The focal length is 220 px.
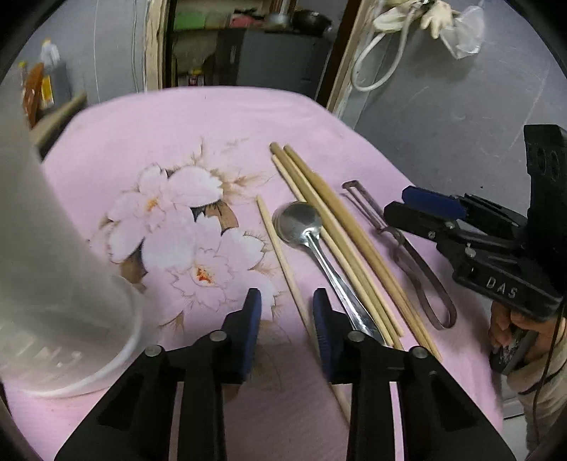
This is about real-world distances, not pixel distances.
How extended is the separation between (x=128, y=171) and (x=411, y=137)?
0.831m

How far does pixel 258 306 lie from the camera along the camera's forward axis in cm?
10.9

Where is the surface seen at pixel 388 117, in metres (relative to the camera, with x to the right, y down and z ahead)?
(0.413, -0.486, 0.698)

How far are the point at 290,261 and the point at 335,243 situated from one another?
37 millimetres

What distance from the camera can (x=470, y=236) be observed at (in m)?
0.093

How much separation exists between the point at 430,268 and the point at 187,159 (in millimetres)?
237

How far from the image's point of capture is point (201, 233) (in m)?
0.139

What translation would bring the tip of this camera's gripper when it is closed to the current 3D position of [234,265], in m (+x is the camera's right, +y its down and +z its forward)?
(-0.031, -0.018, 0.002)

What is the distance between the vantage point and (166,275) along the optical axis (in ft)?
0.380

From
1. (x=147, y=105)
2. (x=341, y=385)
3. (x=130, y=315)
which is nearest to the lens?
(x=130, y=315)

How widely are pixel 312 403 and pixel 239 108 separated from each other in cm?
32.8

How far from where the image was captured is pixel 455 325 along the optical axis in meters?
0.133

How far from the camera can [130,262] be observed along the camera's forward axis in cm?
11.5

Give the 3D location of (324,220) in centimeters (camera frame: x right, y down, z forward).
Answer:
(3.1, -1.5, 16.5)

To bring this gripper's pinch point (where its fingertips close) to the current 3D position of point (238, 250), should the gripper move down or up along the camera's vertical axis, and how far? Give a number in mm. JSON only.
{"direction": "up", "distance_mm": 27}

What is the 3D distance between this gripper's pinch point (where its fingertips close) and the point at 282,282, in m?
0.009

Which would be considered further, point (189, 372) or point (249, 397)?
point (249, 397)

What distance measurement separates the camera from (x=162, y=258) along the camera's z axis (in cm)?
12.2

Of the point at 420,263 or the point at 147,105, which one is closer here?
the point at 420,263

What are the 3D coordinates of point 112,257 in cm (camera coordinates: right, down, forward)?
(-11.8, 1.2, 11.4)

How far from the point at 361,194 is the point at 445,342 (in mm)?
153

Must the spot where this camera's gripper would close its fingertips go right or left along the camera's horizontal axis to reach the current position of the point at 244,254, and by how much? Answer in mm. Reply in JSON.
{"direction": "left", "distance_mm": 26}

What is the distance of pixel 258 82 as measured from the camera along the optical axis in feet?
2.899

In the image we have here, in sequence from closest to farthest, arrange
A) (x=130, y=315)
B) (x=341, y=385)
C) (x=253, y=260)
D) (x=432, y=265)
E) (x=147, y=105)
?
1. (x=130, y=315)
2. (x=341, y=385)
3. (x=253, y=260)
4. (x=432, y=265)
5. (x=147, y=105)

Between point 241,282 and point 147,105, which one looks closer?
point 241,282

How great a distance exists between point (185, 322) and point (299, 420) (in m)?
0.082

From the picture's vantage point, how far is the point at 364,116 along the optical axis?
0.806m
